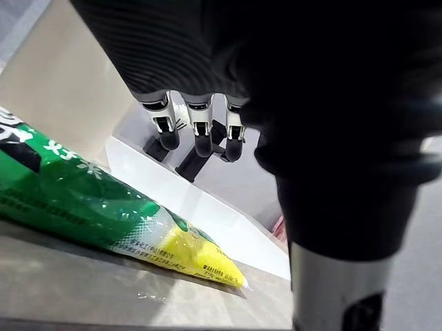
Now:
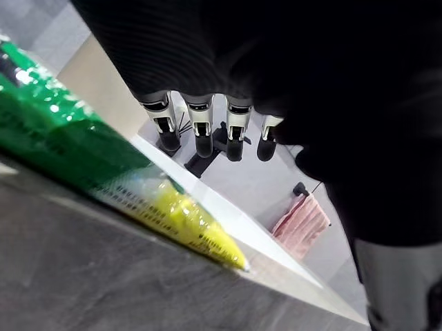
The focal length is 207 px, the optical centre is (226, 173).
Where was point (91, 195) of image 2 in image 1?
on the gripper
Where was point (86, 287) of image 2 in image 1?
out of view
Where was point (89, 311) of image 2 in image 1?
out of view
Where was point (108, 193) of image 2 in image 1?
on the gripper
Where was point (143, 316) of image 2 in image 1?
out of view
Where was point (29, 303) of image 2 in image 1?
out of view
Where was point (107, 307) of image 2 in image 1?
out of view
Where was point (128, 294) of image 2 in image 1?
out of view
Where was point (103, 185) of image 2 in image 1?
on the gripper
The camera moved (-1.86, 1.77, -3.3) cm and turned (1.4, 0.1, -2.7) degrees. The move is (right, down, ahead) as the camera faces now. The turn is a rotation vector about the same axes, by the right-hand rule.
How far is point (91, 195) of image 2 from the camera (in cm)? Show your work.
Match in image 1: it moves with the camera, so can't triangulate
Estimated depth ≈ 6.8 cm
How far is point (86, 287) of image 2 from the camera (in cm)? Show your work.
Match in image 1: out of view, so can't triangulate
Estimated depth ≈ 7.4 cm
